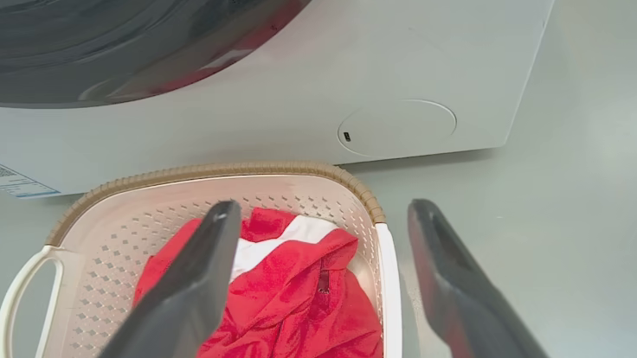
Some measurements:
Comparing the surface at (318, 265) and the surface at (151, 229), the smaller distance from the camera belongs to the surface at (318, 265).
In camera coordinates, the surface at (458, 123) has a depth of 38.5 cm.
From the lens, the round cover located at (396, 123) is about 38.8 cm away.
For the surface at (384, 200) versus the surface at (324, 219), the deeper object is the surface at (384, 200).
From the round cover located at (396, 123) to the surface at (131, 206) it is 25.1 cm.
